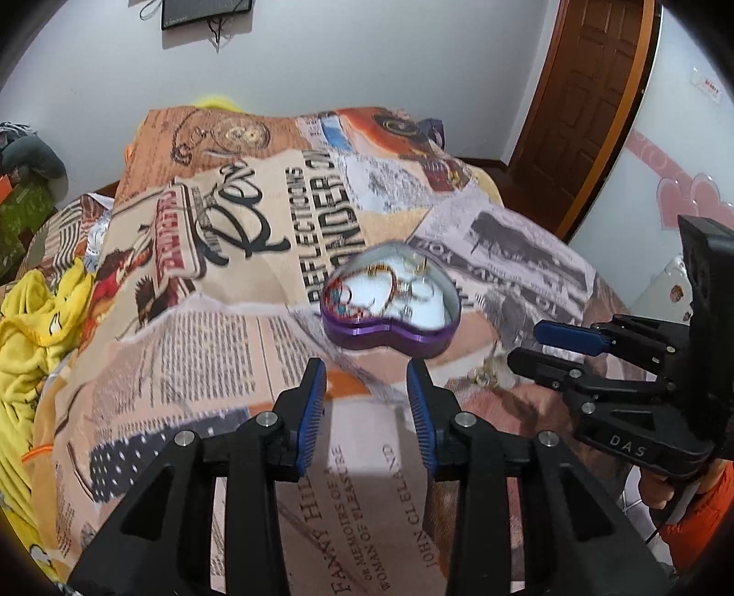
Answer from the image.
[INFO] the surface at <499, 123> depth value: 1636 mm
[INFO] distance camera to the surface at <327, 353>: 193 mm
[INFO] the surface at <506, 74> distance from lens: 1292 mm
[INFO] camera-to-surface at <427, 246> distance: 287 mm
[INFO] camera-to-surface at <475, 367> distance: 198 mm
